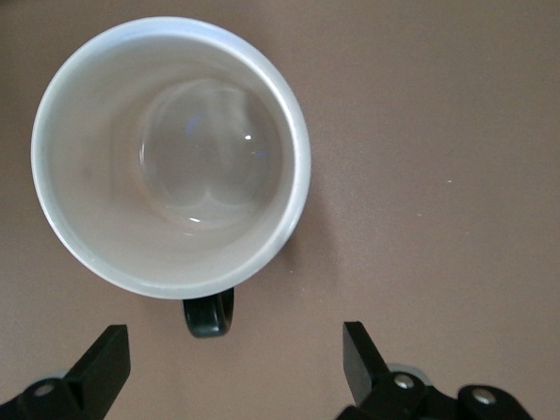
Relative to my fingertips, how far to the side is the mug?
4.0 cm to the left, approximately.
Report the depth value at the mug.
20.8 cm, roughly.
